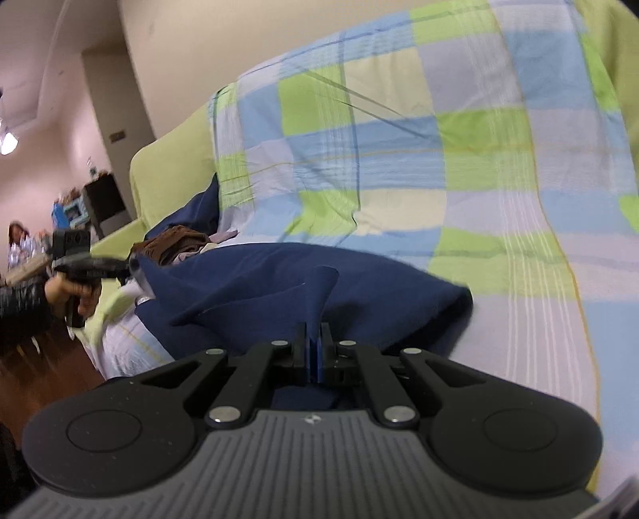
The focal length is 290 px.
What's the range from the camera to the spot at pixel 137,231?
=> 149.0 centimeters.
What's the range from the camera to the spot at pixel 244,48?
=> 105.5 centimeters.
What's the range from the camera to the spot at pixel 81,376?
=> 139.2 centimeters.
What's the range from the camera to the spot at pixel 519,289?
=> 26.9 centimeters.
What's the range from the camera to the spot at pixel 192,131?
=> 103.9 centimeters.
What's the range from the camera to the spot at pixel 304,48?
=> 66.7 centimeters.
